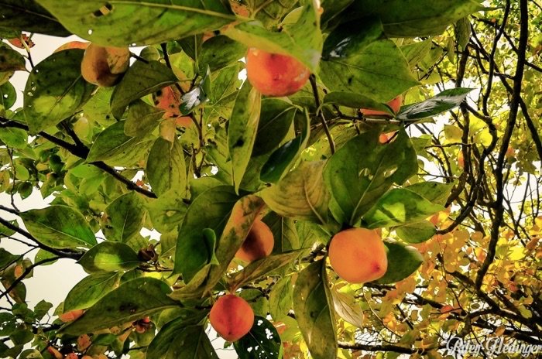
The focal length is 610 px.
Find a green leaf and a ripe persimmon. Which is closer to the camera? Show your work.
Green leaf: at (124, 306), depth ≈ 71.4 cm
Ripe persimmon: at (275, 73), depth ≈ 53.4 cm
Comparison: 53.4 < 71.4
Closer: ripe persimmon
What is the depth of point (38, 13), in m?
0.625
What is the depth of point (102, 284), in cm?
93.9
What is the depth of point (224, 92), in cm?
95.3
